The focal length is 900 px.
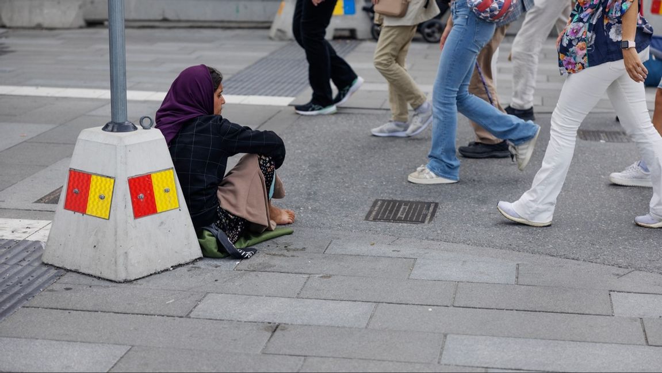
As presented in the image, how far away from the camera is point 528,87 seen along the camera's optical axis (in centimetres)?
736

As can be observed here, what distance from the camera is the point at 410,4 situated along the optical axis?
21.2ft

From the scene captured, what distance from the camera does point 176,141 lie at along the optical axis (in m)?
4.38

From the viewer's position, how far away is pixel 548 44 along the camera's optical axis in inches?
466

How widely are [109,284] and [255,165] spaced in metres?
0.95

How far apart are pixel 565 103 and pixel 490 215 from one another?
0.82 m

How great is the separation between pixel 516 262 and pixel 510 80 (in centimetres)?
519

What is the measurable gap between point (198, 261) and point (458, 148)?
2815 millimetres

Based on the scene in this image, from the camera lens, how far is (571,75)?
461 centimetres

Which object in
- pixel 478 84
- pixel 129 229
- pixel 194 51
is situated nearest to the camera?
pixel 129 229

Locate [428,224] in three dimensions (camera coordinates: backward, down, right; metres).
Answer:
(-4.99, 0.21, 0.54)

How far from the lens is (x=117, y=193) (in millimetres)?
3992

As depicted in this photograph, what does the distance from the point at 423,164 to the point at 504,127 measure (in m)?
0.77

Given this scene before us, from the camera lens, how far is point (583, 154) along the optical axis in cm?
649

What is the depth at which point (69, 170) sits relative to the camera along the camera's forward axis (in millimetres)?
4191

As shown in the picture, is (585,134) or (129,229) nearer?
(129,229)

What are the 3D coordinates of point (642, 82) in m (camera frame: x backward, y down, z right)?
(-4.65, -0.54, 1.62)

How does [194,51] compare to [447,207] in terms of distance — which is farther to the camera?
[194,51]

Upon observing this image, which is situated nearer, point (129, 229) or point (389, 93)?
point (129, 229)

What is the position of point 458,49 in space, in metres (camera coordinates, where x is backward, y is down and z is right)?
(-5.43, -0.83, 0.77)

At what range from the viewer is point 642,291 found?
3.97 meters

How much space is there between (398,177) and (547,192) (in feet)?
4.55

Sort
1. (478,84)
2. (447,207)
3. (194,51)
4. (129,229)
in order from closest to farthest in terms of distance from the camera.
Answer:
1. (129,229)
2. (447,207)
3. (478,84)
4. (194,51)
